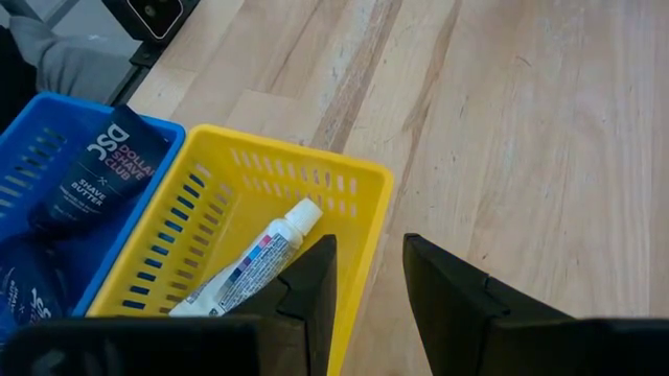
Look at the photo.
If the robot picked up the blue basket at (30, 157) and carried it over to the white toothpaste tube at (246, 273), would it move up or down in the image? down
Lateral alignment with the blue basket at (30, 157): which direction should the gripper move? left
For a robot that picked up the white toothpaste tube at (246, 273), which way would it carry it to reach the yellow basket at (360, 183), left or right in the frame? right
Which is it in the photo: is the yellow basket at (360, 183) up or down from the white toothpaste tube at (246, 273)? up
